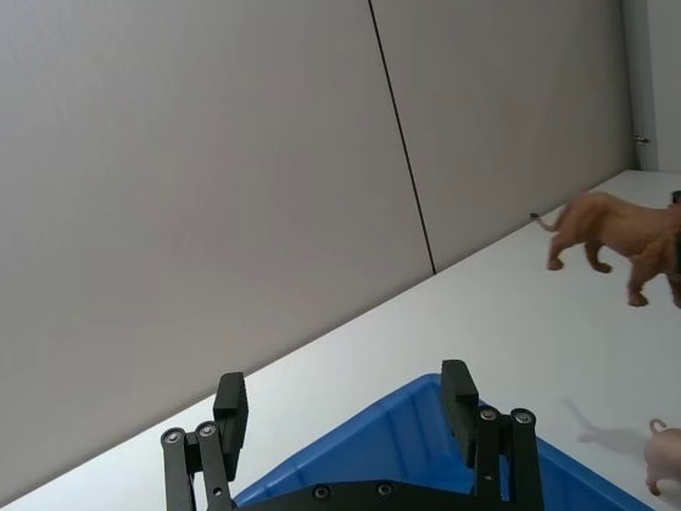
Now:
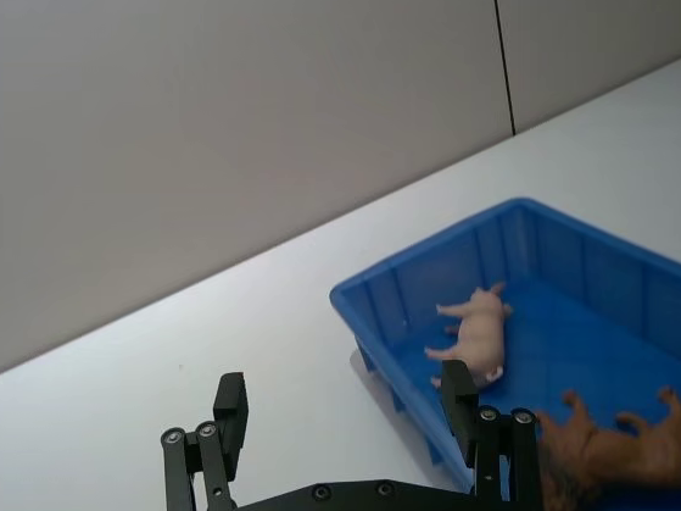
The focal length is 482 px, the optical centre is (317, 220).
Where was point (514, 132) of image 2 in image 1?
[434, 271]
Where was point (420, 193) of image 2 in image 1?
[342, 342]
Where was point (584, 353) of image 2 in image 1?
out of view
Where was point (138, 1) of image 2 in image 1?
[31, 161]
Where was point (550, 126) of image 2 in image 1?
[467, 263]
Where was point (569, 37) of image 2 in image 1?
[477, 179]
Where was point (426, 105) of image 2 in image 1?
[345, 249]
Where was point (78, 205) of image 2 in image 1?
out of view
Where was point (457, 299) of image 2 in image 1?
hidden
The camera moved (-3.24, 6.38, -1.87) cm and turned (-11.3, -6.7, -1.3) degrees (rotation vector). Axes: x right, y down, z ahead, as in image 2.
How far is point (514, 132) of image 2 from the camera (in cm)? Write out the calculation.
In image 1: (434, 271)
Lens distortion: small
With the camera's turn undone = (434, 271) rotated by (11.3, 6.7, 1.3) degrees = (495, 179)
Disparity in y = 179 - 132 = 47 px
Pixels from centre = 179 - 220 = -41 px
Depth = (focal length * move down - pixels from centre * move ahead) / disparity = (482 * 6.38 - (-41) * (-1.87)) / 47 = (3075.16 - 76.67) / 47 = 2998.49 / 47 = 63.8 cm
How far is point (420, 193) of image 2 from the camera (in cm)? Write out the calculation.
In image 1: (342, 342)
Lens distortion: small
With the camera's turn undone = (342, 342) rotated by (11.3, 6.7, 1.3) degrees = (396, 246)
Disparity in y = 246 - 193 = 53 px
Pixels from centre = 246 - 220 = 26 px
Depth = (focal length * move down - pixels from centre * move ahead) / disparity = (482 * 6.38 - 26 * (-1.87)) / 53 = (3075.16 - (-48.62)) / 53 = 3123.78 / 53 = 58.9 cm
